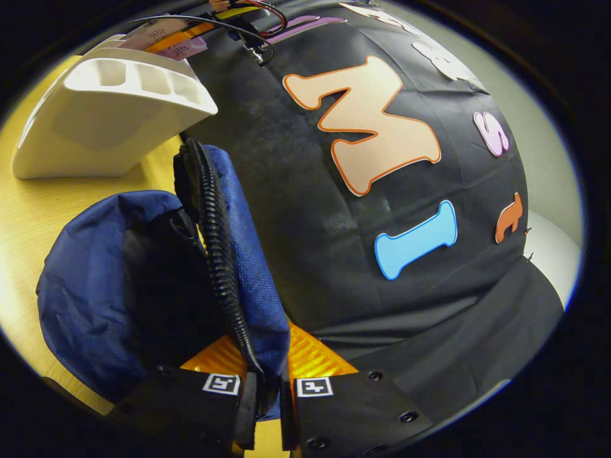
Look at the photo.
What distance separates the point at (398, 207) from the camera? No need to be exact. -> 47cm
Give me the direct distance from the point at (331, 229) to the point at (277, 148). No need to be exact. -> 26cm
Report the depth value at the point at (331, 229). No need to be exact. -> 50cm
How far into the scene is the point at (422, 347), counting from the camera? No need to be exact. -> 57cm
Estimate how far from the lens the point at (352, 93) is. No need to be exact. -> 37cm
